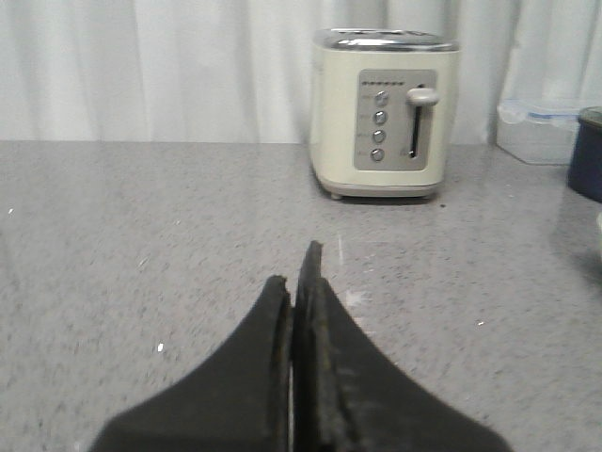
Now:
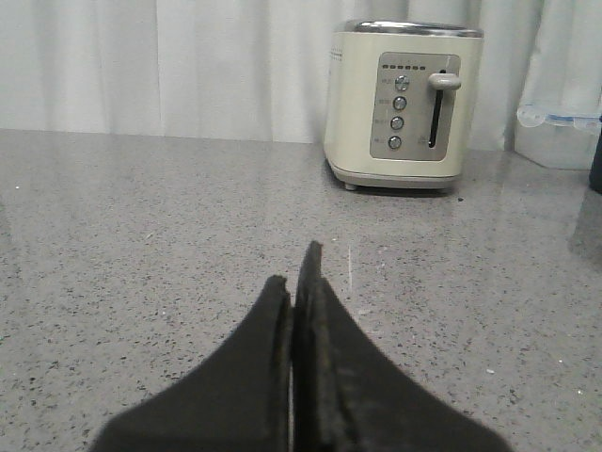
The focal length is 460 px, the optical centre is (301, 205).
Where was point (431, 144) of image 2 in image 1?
[412, 155]
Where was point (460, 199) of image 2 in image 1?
[442, 205]
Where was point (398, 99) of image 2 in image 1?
[378, 113]
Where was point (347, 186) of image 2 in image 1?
[333, 196]
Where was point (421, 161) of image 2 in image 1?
[404, 171]
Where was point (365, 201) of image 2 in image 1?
[351, 211]
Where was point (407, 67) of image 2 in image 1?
[386, 83]
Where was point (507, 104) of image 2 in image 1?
[489, 98]
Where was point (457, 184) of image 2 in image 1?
[439, 189]
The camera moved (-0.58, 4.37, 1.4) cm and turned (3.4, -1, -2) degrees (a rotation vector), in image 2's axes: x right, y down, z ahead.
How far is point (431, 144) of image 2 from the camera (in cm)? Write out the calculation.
Match in image 1: (412, 155)
Lens distortion: small
Corrected for the turn = (412, 155) rotated by (-3.4, 1, 2) degrees = (421, 186)
Disparity in y = 186 - 144 = 42 px
Pixels from centre = 186 - 205 = -19 px
Depth = (focal length * move down - pixels from centre * move ahead) / disparity = (460 * 4.37 - (-19) * 1.4) / 42 = (2010.2 - (-26.6)) / 42 = 2036.8 / 42 = 48.5 cm
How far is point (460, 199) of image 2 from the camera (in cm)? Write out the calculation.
Match in image 1: (442, 205)
Lens distortion: small
Corrected for the turn = (442, 205) rotated by (-3.4, 1, 2) degrees = (451, 238)
Disparity in y = 238 - 199 = 39 px
Pixels from centre = 238 - 205 = 33 px
Depth = (focal length * move down - pixels from centre * move ahead) / disparity = (460 * 4.37 - 33 * 1.4) / 39 = (2010.2 - 46.2) / 39 = 1964 / 39 = 50.4 cm
